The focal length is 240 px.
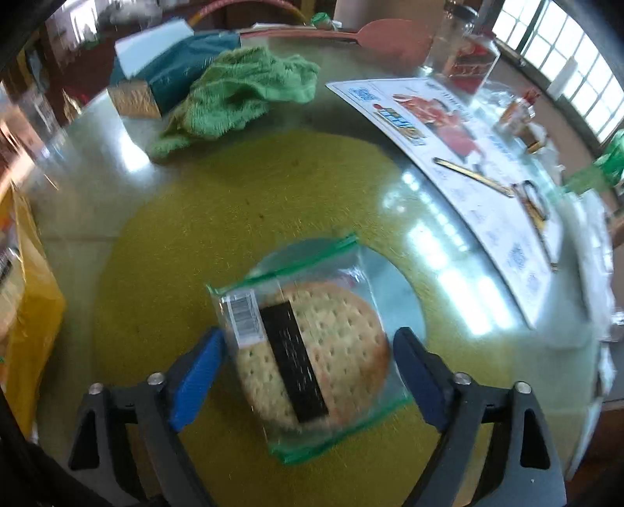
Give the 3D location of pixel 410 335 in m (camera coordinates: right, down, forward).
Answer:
(0.045, 0.032, 0.097)

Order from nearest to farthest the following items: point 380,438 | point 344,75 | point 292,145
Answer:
point 380,438 → point 292,145 → point 344,75

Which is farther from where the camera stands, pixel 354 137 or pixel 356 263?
pixel 354 137

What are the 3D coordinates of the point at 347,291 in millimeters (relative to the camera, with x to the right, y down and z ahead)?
(19, 13, 115)

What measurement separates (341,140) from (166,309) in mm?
173

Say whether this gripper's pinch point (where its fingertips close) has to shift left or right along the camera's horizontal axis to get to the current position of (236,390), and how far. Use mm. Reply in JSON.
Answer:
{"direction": "left", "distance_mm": 38}

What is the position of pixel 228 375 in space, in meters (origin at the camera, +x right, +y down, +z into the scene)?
(-0.042, 0.058, 0.112)

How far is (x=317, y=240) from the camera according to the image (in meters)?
0.140

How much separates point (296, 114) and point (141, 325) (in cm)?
20.2

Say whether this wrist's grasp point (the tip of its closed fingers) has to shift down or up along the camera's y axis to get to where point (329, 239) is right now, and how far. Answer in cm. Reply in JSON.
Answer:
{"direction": "up", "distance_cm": 4.9}

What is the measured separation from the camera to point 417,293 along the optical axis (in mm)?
136

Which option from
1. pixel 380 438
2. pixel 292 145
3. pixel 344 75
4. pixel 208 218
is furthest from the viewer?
pixel 344 75

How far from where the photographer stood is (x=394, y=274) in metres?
0.138

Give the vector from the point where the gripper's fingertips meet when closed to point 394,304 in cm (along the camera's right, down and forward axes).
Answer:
(5.0, -1.2, 0.2)

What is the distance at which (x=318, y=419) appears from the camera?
0.092 m

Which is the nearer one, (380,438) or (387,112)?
(380,438)

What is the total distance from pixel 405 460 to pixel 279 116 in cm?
27.2

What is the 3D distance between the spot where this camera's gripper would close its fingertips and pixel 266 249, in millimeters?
50

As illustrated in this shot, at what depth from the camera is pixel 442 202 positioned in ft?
0.534

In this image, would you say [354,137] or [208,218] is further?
[354,137]

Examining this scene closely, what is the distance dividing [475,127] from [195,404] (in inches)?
14.75

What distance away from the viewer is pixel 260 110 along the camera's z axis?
160 mm

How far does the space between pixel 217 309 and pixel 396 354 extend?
85 millimetres

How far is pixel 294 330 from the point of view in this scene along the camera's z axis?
10.3cm

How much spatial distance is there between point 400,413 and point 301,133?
20.8 centimetres

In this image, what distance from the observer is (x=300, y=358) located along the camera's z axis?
9.9cm

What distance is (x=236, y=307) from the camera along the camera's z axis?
4.14 inches
